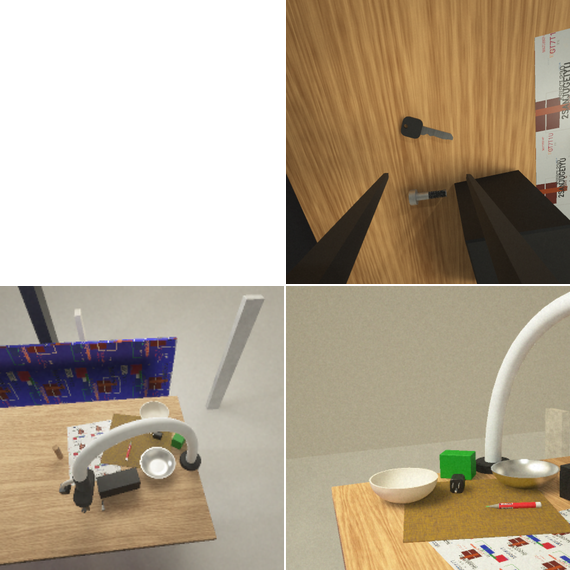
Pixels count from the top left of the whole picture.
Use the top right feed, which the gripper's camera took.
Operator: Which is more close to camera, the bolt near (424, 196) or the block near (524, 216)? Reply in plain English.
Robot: In the comparison between the bolt near (424, 196) and the block near (524, 216), the closer to the camera is the block.
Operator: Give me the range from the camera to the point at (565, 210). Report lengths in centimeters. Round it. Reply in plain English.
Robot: The point at (565, 210) appears at a camera distance of 16 centimeters.
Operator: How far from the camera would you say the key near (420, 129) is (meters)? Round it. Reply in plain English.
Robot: The z-distance from the camera to the key near (420, 129) is 0.14 meters.
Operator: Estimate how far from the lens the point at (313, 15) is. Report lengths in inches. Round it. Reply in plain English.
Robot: The distance between the lens and the point at (313, 15) is 5 inches.
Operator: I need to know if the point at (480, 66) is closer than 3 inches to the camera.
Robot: no
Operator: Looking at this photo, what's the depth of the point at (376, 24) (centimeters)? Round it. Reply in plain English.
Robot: Looking through the camera, the point at (376, 24) is about 12 centimeters away.
